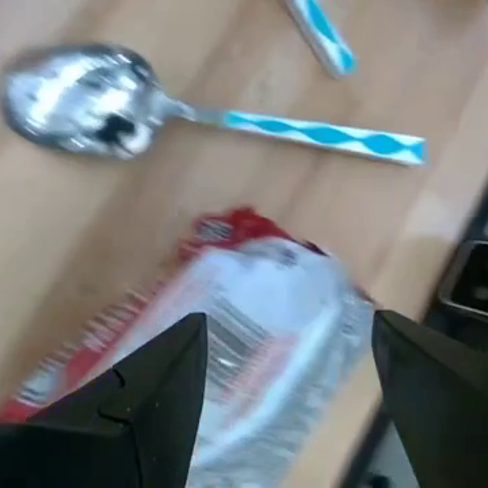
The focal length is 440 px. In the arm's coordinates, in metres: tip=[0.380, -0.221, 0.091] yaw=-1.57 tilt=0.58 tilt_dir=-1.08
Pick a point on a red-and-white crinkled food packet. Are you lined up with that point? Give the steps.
Red-and-white crinkled food packet: at (274, 292)
Going straight down, the gripper lands at: (208, 295)
Error right in the picture ≈ 0.025 m
Error up in the picture ≈ -0.001 m
Picture right, in the arm's axes = (cos(yaw), sin(yaw)) = (cos(-1.57), sin(-1.57)) = (0.001, -1.000)
Picture up, in the arm's axes = (-sin(yaw), cos(yaw)) = (1.000, 0.001)
Move = error right × picture right + error up × picture up = 0.025 × (0.001, -1.000) + (-0.001) × (1.000, 0.001) = (-0.001, -0.025) m
New position = tip + move = (0.380, -0.221) + (-0.001, -0.025) = (0.379, -0.246) m
Length of the move = √((-0.001)² + (-0.025)²) = 0.025 m
Lined up (within 0.02 m)? 0.025 ≥ 0.02, so no
